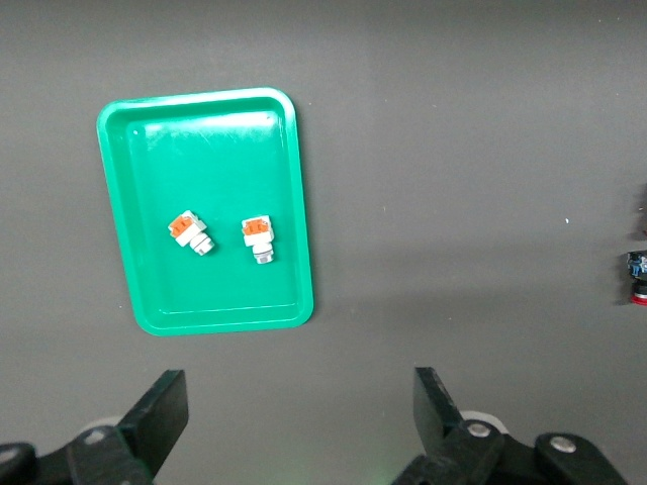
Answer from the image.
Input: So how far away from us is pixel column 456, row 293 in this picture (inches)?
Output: 23.1in.
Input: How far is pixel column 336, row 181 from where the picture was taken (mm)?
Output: 553mm.
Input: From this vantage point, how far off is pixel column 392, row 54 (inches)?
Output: 20.3in.
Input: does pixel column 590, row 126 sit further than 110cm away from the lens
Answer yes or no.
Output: No.
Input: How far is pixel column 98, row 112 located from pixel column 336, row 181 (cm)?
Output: 34.3cm.
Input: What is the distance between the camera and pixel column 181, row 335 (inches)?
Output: 24.1in.
